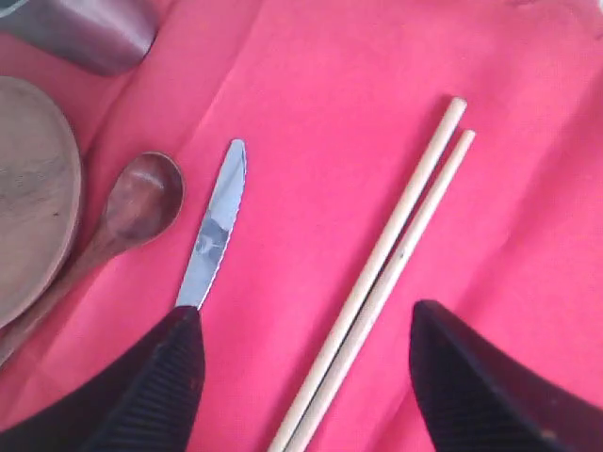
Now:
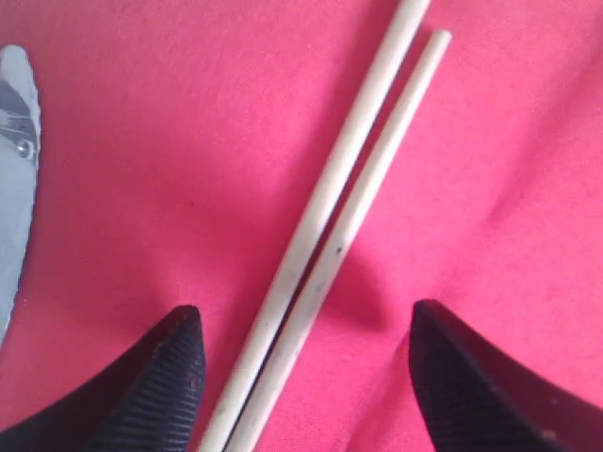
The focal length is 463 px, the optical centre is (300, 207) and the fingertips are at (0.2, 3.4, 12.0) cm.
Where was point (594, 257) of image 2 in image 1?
[582, 275]
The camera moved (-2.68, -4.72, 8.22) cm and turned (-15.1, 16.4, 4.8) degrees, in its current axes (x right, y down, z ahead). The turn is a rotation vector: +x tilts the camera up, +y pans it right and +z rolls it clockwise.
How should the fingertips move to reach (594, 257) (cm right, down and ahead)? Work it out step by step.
Same point in image 1: (582, 275)
Lens distortion: small
Without the rotation = (582, 275) rotated by (15.1, -16.4, -4.8) degrees = (423, 135)
Shift in x = 423 − 594 = -171 px
Pixels from centre = 423 − 300 = 123 px
Depth = (focal length × move right − pixels from centre × move ahead) ÷ shift = (463 × (-2.68) − 123 × 8.22) ÷ (-171) = (-1240.84 − 1011.06) ÷ (-171) = -2251.9 ÷ (-171) = 13.2 cm
Right of the camera = (x − centre x) × depth ÷ focal length = (594 − 300) × 13.2 ÷ 463 = 8.4 cm
Down from the camera = (y − centre y) × depth ÷ focal length = (257 − 207) × 13.2 ÷ 463 = 1.4 cm
From the fingertips = (right, down, depth) − fingertips = (8.4, 1.4, 13.2) − (0.2, 3.4, 12.0) = (8.2, -2.0, 1.2) cm
Is that point where the fingertips would close? no
